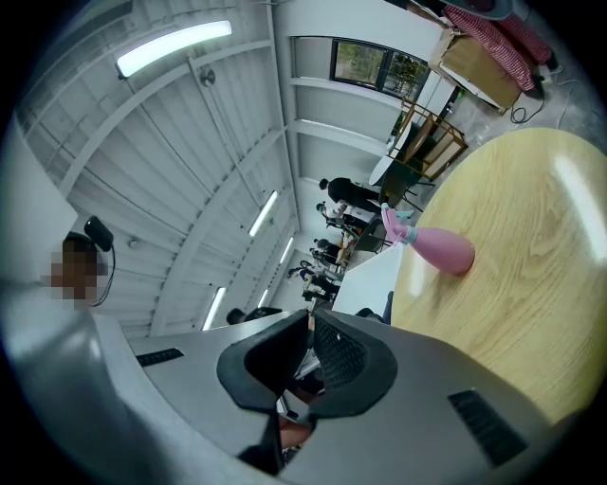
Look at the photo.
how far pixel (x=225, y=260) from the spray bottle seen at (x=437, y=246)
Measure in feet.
~10.2 ft

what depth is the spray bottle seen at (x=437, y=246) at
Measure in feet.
~0.7 ft

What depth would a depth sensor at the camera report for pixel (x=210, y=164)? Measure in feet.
~5.1 ft

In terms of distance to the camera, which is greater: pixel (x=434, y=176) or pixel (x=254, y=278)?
Pixel (x=254, y=278)

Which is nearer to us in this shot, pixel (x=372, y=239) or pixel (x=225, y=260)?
Pixel (x=372, y=239)

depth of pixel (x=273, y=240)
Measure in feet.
~13.2 ft

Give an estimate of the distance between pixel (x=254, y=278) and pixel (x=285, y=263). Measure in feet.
~3.2 ft

